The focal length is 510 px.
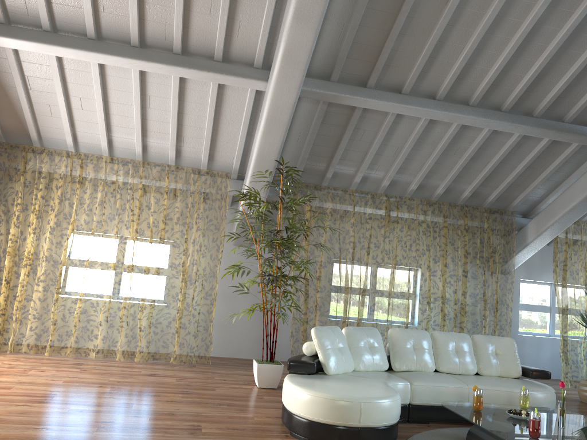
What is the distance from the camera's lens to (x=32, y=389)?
453 cm

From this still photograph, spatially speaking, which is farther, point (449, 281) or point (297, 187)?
point (449, 281)

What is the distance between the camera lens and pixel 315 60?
550 centimetres

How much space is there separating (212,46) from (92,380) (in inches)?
143

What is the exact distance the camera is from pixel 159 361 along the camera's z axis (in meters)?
6.56

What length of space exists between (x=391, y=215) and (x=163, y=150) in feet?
23.7

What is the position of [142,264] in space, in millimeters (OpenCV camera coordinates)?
(-4091, 1203, 13769)

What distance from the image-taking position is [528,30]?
16.8ft

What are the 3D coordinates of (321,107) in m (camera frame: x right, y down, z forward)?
(0.33, -1.33, 6.00)

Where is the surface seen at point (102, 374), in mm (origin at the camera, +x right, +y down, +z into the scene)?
(-2042, 1655, 5446)

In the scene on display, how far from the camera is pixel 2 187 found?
14745 mm

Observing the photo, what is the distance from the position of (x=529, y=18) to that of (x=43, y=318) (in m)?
13.5

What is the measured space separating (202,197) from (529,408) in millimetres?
10280

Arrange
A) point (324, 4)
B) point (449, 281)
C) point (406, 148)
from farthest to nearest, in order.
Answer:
point (449, 281) > point (406, 148) > point (324, 4)

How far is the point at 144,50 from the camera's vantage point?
526cm

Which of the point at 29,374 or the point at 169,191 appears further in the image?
the point at 169,191

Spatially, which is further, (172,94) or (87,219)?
(87,219)

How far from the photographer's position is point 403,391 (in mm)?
4565

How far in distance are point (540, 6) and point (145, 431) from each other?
5.12 m

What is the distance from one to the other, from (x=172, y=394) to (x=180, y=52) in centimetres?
345

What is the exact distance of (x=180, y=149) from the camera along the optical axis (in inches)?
264

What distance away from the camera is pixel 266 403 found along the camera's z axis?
483 centimetres

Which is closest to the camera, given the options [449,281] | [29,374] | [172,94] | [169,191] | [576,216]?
[29,374]
